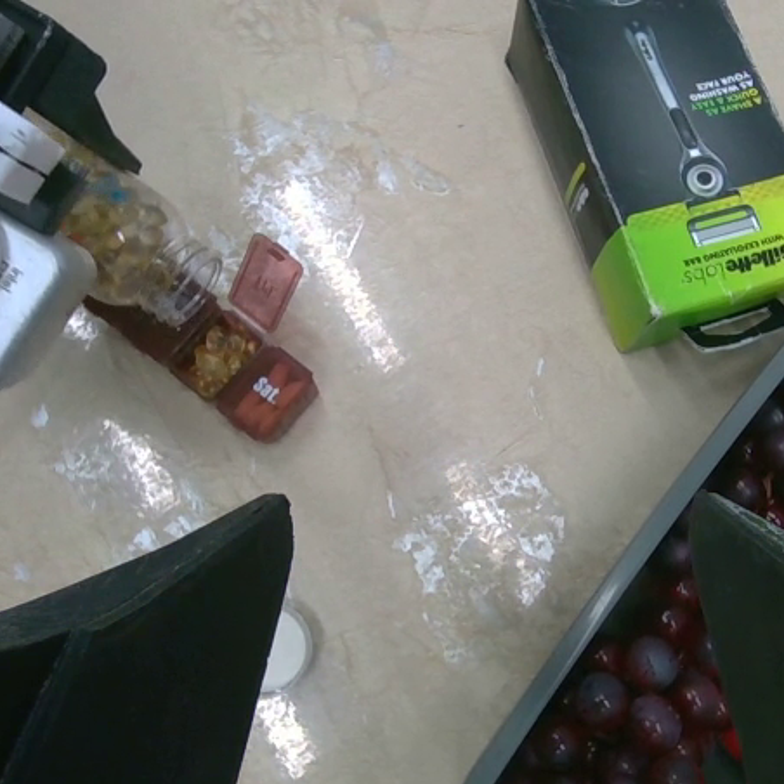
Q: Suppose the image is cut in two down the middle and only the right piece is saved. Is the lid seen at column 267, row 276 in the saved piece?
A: no
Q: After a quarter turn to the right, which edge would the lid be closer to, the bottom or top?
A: top
